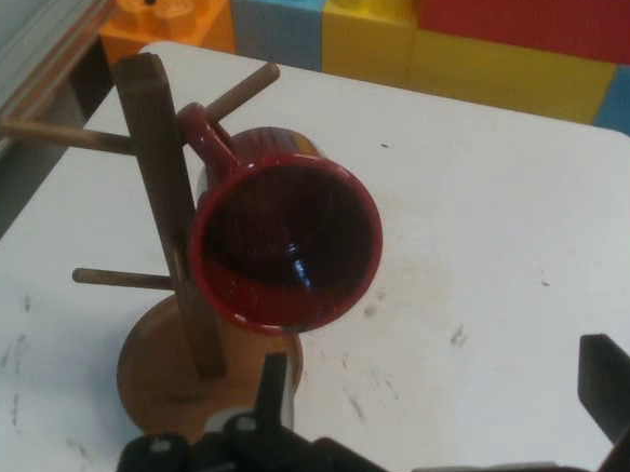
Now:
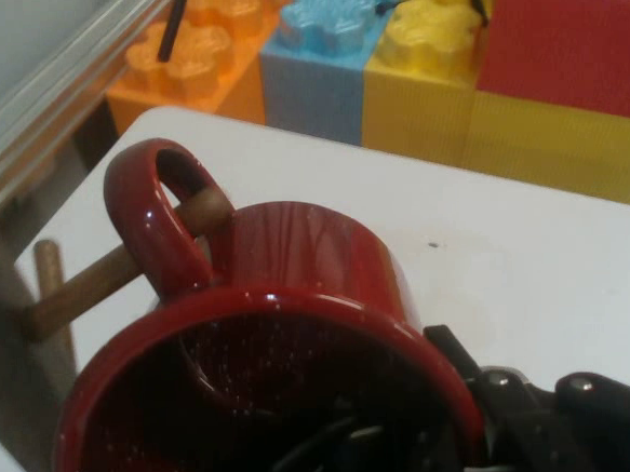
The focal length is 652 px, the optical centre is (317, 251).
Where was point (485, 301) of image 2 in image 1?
[421, 186]
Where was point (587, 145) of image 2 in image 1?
[507, 74]
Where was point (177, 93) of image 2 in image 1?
[163, 31]
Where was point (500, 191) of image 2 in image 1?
[433, 106]
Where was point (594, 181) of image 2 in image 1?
[514, 105]
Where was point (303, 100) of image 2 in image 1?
[269, 39]
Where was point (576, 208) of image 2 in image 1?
[489, 118]
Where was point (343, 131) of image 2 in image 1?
[304, 66]
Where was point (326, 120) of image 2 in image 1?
[290, 56]
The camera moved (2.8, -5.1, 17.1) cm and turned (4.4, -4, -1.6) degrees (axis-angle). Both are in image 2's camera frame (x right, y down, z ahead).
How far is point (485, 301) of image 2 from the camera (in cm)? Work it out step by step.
Same point in image 1: (421, 186)
Lens distortion: small
Corrected for the turn = (421, 186) rotated by (-4.4, 4, 1.6) degrees = (469, 239)
Parallax in y = 239 - 301 = -62 px
Pixels from centre = 239 - 251 = -12 px
Depth = (focal length * move down - pixels from centre * move ahead) / parallax = (652 * (-5.1) - (-12) * 17.1) / (-62) = (-3325.2 - (-205.2)) / (-62) = -3120 / (-62) = 50.3 cm
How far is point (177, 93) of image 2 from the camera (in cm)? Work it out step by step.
Same point in image 1: (163, 31)
Lens distortion: small
Corrected for the turn = (163, 31) rotated by (-4.4, 4, 1.6) degrees = (219, 85)
Parallax in x = 219 - 177 = 42 px
Pixels from centre = 219 - 317 = -98 px
Depth = (focal length * move right - pixels from centre * move ahead) / parallax = (652 * 2.8 - (-98) * 17.1) / 42 = (1825.6 - (-1675.8)) / 42 = 3501.4 / 42 = 83.4 cm
